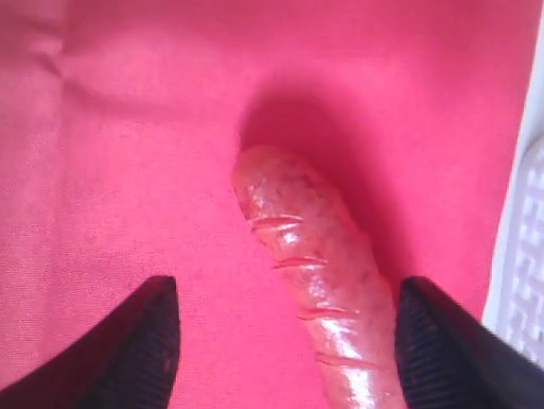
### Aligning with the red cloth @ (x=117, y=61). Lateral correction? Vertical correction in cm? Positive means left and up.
5, 5

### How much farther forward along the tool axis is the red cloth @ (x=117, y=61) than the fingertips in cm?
5

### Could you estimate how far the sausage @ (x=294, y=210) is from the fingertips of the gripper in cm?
3

